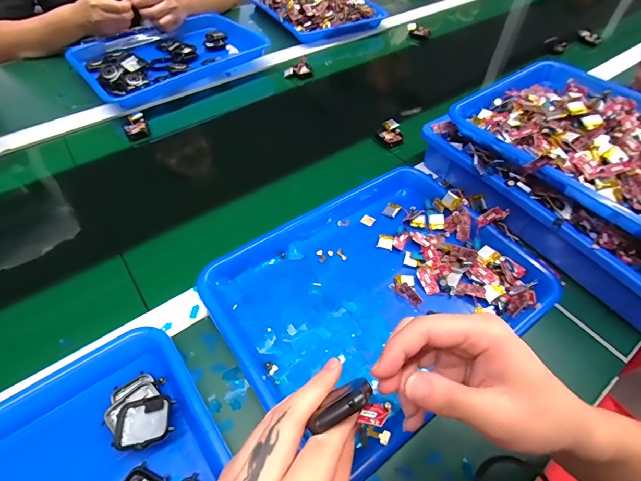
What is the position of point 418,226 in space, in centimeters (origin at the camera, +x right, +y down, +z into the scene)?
(12.5, -1.8, 45.5)

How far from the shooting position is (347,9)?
31.15 inches

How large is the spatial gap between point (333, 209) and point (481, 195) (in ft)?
0.64

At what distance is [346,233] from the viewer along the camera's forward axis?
0.45 meters

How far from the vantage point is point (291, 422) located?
0.19 metres

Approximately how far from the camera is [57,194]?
27.57 inches

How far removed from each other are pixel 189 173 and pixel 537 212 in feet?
2.97

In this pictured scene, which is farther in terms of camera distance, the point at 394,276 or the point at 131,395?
the point at 394,276

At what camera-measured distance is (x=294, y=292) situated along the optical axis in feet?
1.29

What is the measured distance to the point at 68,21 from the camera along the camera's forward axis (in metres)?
0.66

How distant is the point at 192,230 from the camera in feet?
3.33

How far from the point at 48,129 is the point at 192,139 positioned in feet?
1.74

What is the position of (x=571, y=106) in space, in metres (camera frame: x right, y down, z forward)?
(0.309, -0.164, 0.437)

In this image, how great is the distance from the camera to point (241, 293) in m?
0.39

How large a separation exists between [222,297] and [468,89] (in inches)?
52.56

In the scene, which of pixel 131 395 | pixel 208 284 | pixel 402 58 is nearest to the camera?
pixel 131 395

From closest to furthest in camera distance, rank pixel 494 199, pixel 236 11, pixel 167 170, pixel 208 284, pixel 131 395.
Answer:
pixel 131 395, pixel 208 284, pixel 494 199, pixel 236 11, pixel 167 170

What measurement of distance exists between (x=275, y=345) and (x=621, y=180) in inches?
15.93

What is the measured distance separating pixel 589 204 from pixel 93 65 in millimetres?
813

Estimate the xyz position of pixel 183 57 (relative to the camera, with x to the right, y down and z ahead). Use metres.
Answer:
(-0.260, -0.348, 0.674)

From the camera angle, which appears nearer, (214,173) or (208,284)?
(208,284)

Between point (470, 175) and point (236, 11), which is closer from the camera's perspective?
point (470, 175)

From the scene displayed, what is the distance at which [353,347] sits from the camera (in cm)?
36.0
